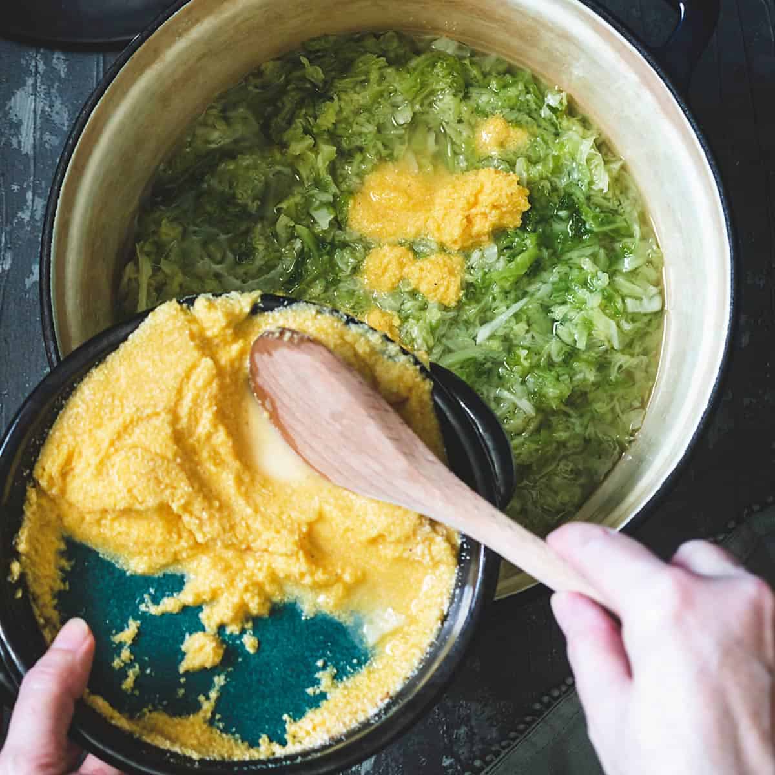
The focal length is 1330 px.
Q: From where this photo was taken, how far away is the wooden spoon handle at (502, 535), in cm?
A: Close to 53.0 centimetres.
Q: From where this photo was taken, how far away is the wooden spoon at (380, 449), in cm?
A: Close to 55.2 centimetres.
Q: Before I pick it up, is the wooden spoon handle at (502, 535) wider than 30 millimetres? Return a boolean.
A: false
